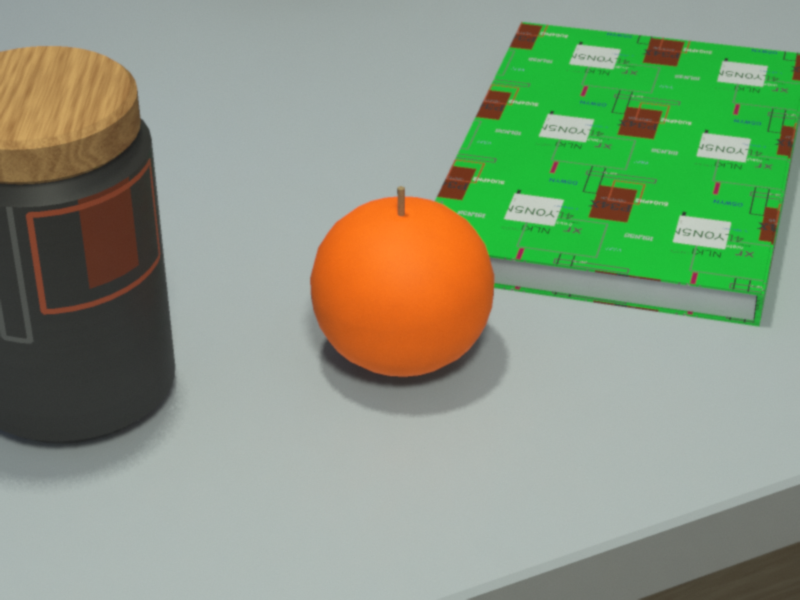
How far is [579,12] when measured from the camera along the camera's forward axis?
2.788 feet

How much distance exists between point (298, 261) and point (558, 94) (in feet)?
0.476

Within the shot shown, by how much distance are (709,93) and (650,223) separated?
104 millimetres

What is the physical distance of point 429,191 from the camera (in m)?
0.723

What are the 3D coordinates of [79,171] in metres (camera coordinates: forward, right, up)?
(0.540, -0.095, 0.038)

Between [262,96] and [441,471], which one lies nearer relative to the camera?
[441,471]

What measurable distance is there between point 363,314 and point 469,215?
0.103 meters

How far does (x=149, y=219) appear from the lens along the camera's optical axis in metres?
0.571

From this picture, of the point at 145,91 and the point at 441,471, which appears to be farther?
the point at 145,91

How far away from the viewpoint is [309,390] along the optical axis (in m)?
0.620

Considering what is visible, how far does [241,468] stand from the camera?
58.7 cm

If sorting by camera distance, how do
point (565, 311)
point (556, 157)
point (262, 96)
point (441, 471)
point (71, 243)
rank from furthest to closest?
point (262, 96), point (556, 157), point (565, 311), point (441, 471), point (71, 243)

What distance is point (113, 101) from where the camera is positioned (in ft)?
1.801

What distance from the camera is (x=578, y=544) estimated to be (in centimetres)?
55.6

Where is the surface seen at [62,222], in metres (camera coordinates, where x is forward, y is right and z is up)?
(0.544, -0.100, 0.023)

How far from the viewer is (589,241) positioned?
66.7cm

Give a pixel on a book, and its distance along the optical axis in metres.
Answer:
(631, 170), 0.707 metres

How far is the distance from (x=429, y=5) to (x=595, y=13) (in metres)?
0.078
